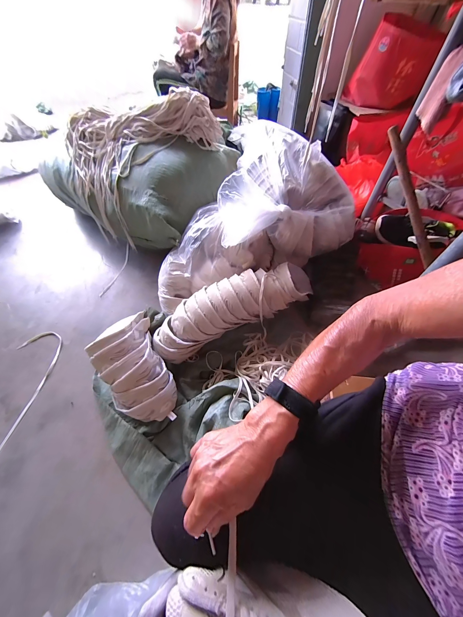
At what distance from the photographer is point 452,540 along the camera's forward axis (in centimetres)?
19.4

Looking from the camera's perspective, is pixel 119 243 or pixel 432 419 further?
pixel 119 243

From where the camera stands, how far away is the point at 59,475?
60.2 centimetres

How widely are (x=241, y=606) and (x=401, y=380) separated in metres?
0.30

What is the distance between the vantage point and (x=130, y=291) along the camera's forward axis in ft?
3.22

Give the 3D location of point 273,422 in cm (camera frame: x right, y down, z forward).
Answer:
(4.4, 12.0, 24.0)

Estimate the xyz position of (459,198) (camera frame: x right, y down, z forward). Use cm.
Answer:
(83.4, -40.5, 83.4)

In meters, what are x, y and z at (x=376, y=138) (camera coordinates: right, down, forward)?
(0.697, -0.822, 1.099)

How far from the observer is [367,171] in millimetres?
1072

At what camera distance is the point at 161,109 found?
2.616 feet

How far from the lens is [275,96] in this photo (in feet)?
5.06

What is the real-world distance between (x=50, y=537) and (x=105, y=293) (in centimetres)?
75.8

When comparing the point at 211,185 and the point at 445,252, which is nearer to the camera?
the point at 445,252

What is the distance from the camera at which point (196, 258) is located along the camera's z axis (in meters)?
0.79

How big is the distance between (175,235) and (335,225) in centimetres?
55.4

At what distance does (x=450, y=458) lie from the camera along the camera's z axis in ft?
0.69

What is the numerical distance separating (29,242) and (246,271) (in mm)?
1222

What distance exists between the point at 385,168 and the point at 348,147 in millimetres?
313

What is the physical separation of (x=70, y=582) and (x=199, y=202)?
113.1 cm

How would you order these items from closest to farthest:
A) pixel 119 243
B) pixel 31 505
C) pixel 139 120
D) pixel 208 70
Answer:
pixel 31 505, pixel 139 120, pixel 119 243, pixel 208 70

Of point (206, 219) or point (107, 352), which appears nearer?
point (107, 352)

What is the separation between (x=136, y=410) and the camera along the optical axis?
0.61 metres

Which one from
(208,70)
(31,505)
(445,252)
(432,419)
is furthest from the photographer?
(208,70)
